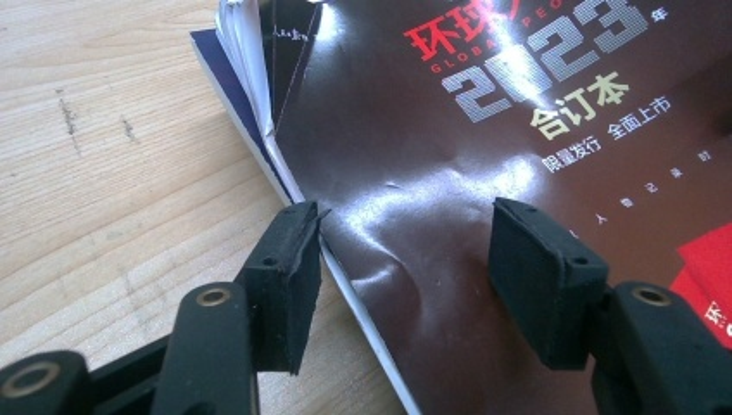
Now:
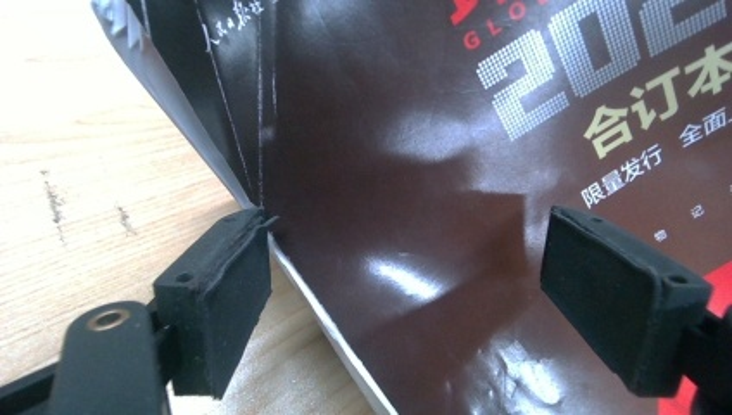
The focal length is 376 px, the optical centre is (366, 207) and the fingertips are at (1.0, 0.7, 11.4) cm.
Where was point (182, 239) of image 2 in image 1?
[179, 147]
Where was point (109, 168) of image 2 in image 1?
[115, 86]
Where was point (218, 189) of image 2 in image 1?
[213, 102]
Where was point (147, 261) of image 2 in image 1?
[149, 166]
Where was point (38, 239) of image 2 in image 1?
[57, 148]
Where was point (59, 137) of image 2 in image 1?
[70, 60]
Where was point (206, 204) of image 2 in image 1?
[201, 116]
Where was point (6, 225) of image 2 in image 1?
[30, 136]
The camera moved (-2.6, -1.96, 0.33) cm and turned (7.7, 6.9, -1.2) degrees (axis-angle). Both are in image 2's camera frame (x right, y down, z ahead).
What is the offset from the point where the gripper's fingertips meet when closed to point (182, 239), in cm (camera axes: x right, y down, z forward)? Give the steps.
In image 1: (179, 147)
Lens distortion: small
With the camera's turn undone = (179, 147) rotated by (-7.7, -6.9, 1.2) degrees = (123, 191)
Shift in x = 123 - 182 = -59 px
Pixels from centre = 123 - 366 = -243 px
Depth = (focal length · move right - pixels from centre · move ahead) / shift = (376 · (-2.6) - (-243) · 0.33) / (-59) = (-977.6 - (-80.19)) / (-59) = -897.41 / (-59) = 15.2 cm
Right of the camera = (x - centre x) · depth / focal length = (182 - 366) · 15.2 / 376 = -7.4 cm
Down from the camera = (y - centre y) · depth / focal length = (239 - 207) · 15.2 / 376 = 1.3 cm
Offset = (right, down, depth) - fingertips = (-7.4, 1.3, 15.2) - (1.0, 0.7, 11.4) = (-8.4, 0.6, 3.8) cm
Between the fingers? no
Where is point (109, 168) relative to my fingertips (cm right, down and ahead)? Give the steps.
In image 1: (115, 86)
Lens distortion: small
With the camera's turn undone = (115, 86) rotated by (-7.7, -6.9, 1.2) degrees = (57, 125)
Shift in x = 57 - 109 = -52 px
Pixels from centre = 57 - 366 = -309 px
Depth = (focal length · move right - pixels from centre · move ahead) / shift = (376 · (-2.6) - (-309) · 0.33) / (-52) = (-977.6 - (-101.97)) / (-52) = -875.63 / (-52) = 16.8 cm
Right of the camera = (x - centre x) · depth / focal length = (109 - 366) · 16.8 / 376 = -11.5 cm
Down from the camera = (y - centre y) · depth / focal length = (168 - 207) · 16.8 / 376 = -1.7 cm
Offset = (right, down, depth) - fingertips = (-11.5, -1.7, 16.8) - (1.0, 0.7, 11.4) = (-12.5, -2.4, 5.4) cm
Between the fingers? no
